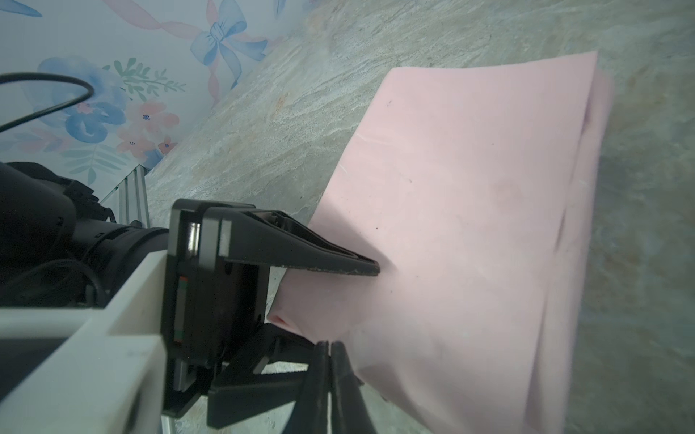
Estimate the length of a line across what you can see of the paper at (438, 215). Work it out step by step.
Real size ≈ 19.4 cm
Endpoints: (409, 413), (461, 69)
Size in pixels = √((461 − 409)² + (413 − 69)²) = 348 px
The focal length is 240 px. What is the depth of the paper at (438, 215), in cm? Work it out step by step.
Depth = focal length × real size / size in pixels = 240 × 19.4 / 348 = 13.4 cm
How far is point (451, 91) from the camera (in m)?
0.165
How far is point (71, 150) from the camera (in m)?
0.507
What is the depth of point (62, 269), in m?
0.122
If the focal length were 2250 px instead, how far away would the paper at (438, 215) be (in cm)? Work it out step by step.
Depth = focal length × real size / size in pixels = 2250 × 19.4 / 348 = 125.4 cm
